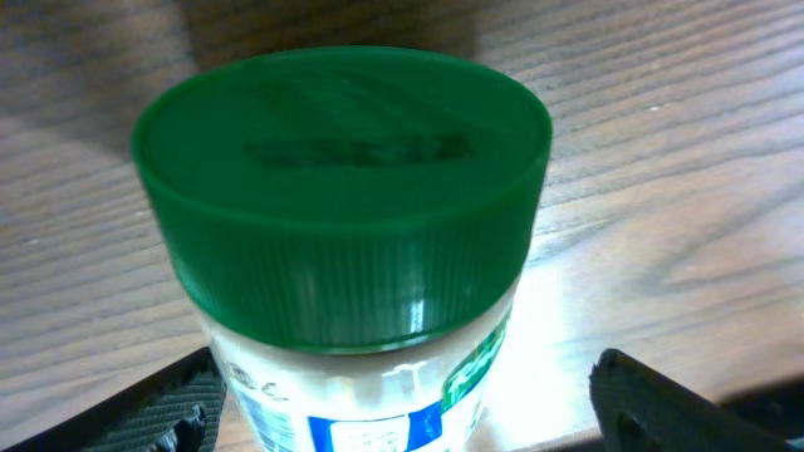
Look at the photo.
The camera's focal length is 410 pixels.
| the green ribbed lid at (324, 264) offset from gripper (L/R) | left 10 mm |
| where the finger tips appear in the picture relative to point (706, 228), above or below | below |
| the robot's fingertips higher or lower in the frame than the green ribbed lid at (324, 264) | lower |
